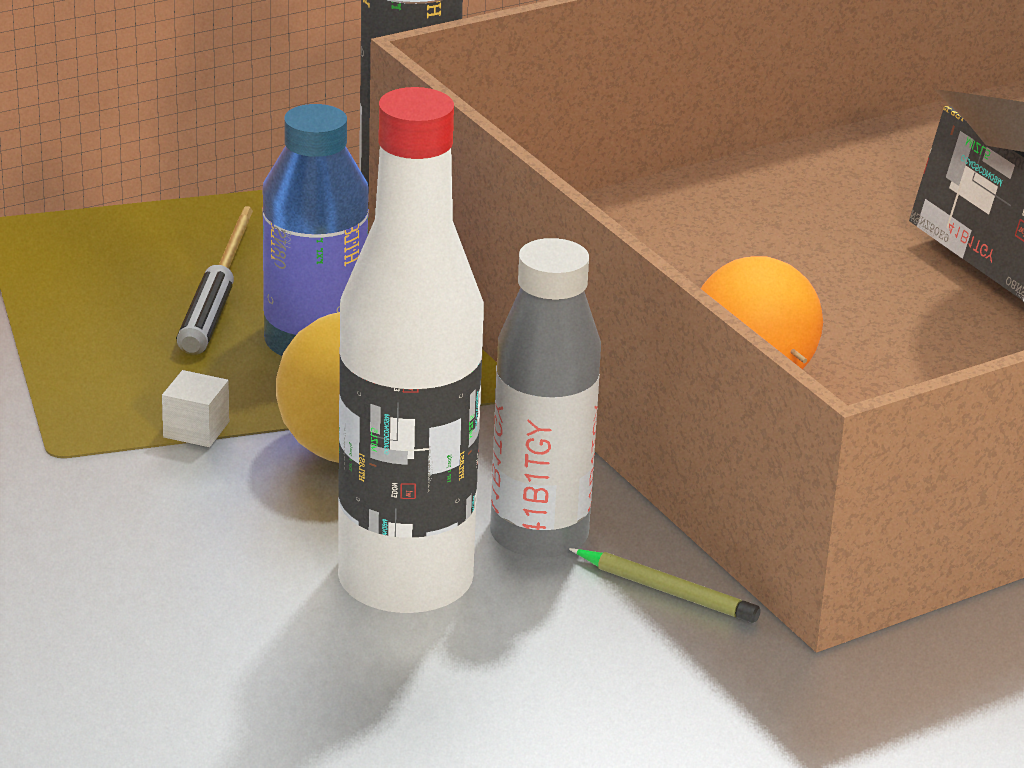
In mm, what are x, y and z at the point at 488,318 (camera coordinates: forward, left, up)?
(1403, 12, 32)

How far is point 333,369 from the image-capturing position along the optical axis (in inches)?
50.57

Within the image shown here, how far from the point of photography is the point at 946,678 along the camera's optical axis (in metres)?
1.206

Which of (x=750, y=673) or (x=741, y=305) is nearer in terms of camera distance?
(x=750, y=673)

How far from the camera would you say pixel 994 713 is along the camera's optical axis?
3.895 feet

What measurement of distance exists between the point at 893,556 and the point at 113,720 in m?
0.337

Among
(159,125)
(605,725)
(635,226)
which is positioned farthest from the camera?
(159,125)

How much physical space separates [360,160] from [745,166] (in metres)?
0.222

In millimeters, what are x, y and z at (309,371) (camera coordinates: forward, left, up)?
(1288, 92, 6)

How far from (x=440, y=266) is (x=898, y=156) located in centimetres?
52.1

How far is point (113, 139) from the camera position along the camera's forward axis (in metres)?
1.840

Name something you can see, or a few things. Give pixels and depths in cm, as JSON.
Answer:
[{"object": "screwdriver", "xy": [211, 295], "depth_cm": 141.9}]

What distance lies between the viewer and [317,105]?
53.85 inches

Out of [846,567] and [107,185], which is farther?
[107,185]

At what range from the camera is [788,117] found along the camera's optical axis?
1.610 meters

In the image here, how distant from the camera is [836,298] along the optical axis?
1467 mm

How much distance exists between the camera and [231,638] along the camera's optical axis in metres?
1.211

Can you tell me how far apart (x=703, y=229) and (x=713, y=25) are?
0.115m
